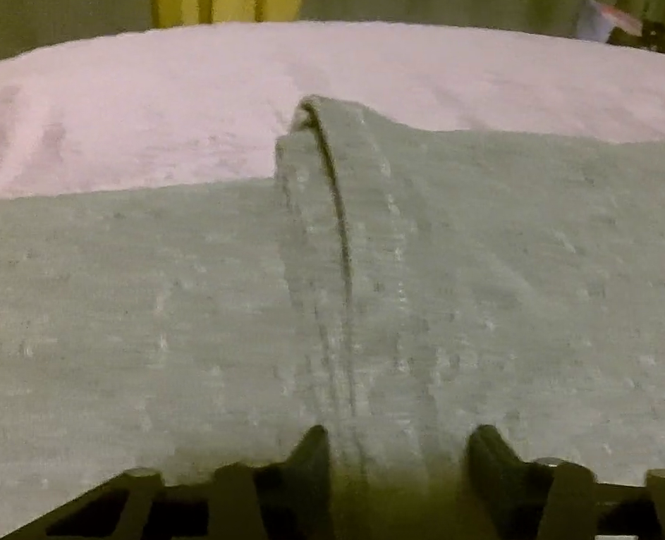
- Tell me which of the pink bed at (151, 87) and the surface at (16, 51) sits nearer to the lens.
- The pink bed at (151, 87) is closer.
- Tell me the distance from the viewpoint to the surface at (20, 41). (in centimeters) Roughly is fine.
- 83 centimeters from the camera.
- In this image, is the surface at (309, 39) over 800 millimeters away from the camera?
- no
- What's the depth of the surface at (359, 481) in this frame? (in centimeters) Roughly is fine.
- Around 13 centimeters.
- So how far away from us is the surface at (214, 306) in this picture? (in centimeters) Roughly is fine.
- Looks like 17 centimeters.
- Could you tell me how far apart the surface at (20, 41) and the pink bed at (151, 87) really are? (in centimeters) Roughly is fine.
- It's about 83 centimeters.
